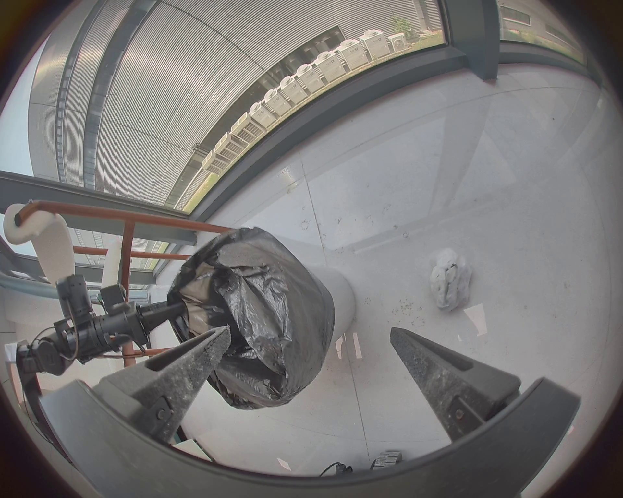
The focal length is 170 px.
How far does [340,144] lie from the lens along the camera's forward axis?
1.411 ft

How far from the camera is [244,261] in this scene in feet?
0.646

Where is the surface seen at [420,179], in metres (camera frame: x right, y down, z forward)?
(0.239, -0.154, 0.313)

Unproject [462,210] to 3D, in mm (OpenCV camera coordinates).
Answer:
(305, -79, 262)

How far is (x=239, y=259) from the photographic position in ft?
0.664

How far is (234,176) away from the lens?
0.613 meters

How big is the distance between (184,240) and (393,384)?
3.540ft

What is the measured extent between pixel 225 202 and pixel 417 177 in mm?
743

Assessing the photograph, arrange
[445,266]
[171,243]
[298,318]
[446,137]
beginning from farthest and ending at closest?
[171,243], [446,137], [445,266], [298,318]

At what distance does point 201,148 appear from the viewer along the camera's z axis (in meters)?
0.501

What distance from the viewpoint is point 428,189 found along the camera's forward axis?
0.303 m

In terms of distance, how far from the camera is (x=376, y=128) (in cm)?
37.5

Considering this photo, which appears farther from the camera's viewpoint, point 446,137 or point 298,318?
point 446,137

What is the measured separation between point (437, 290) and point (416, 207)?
176 millimetres

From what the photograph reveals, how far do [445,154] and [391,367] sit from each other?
0.487m

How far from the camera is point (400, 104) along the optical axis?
339 mm

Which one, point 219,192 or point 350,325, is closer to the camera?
point 350,325

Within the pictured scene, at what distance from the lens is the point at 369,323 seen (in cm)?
34.4

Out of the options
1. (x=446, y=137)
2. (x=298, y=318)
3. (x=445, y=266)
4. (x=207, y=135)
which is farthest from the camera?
(x=207, y=135)

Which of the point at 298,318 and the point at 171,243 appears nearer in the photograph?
the point at 298,318

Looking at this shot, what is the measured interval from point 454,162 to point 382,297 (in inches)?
13.37

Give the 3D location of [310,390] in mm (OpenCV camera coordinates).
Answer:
(-2, 402, 396)

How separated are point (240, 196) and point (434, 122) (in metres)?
0.707
